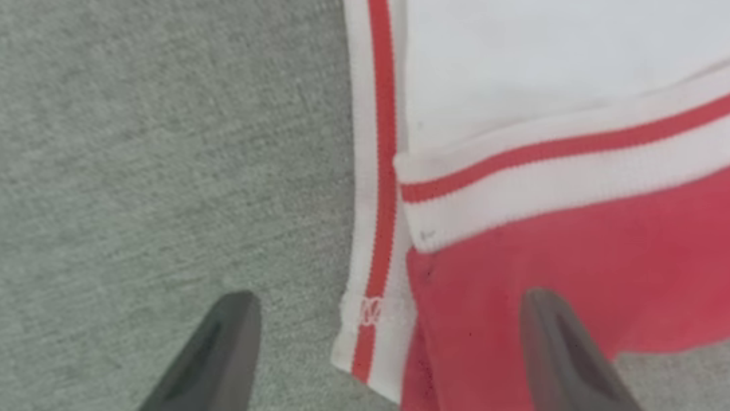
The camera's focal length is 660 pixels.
[request] What distance separates pixel (668, 125) from the camera, in centimetres? Roughly is fine. Answer in JSON.
[reply] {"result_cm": 13}
[request] Report the depth value at pixel (102, 379). Report lengths in centimetres. Roughly is fine. Answer in JSON.
[reply] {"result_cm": 14}
[request] Distance of pixel (444, 367) relative to pixel (631, 317), in centimetres? Roughly is fine. Answer in JSON.
[reply] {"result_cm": 4}
[request] What's the distance to pixel (450, 94) from the camera position, in centimetres? Roughly is fine. Answer in JSON.
[reply] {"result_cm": 13}
